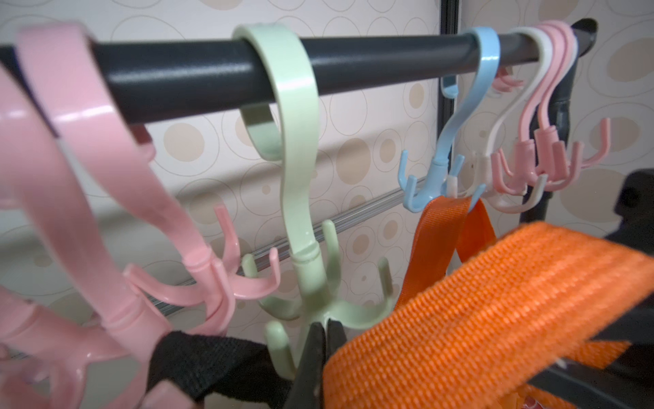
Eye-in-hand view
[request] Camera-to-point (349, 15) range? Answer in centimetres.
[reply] approximately 46.5 centimeters
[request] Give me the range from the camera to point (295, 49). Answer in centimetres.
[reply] approximately 6.6 centimeters
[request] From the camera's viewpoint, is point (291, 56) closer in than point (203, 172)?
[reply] yes
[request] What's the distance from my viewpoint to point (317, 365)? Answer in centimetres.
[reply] approximately 6.9 centimeters
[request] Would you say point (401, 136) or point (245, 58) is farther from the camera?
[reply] point (401, 136)
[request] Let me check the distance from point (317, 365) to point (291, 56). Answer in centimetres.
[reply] approximately 8.6 centimeters
